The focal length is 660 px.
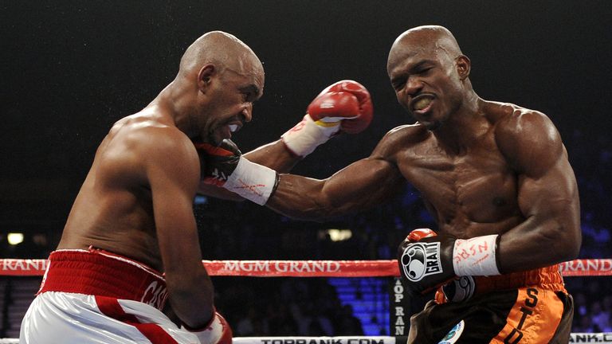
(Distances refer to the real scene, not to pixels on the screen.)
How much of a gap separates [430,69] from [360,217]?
188 inches

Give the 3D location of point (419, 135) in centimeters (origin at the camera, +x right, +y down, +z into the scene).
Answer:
(39, -13, 228)

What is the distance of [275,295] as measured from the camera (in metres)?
6.08

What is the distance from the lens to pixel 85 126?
7.12m

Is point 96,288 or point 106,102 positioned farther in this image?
point 106,102

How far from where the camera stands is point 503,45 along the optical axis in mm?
7668

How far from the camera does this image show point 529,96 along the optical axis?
299 inches

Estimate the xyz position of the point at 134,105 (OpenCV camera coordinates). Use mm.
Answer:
(-1743, -675, 6715)

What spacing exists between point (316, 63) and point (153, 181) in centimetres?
619

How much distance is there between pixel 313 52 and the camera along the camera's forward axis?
7.57m

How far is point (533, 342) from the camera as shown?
183cm

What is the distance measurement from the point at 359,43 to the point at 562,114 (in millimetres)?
2477

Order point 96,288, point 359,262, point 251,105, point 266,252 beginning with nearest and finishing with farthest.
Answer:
point 96,288 → point 251,105 → point 359,262 → point 266,252

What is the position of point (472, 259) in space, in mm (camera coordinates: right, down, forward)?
(467, 245, 1860)

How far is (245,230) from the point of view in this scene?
21.7ft

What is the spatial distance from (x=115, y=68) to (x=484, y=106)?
563 centimetres

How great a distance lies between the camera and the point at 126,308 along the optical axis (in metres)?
1.48

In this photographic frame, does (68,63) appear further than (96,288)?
Yes

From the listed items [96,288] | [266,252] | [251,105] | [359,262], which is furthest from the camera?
[266,252]

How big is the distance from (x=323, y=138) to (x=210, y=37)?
75 cm

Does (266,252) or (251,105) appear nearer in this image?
(251,105)

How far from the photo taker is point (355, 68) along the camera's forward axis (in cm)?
744

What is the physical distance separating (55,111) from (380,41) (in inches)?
143
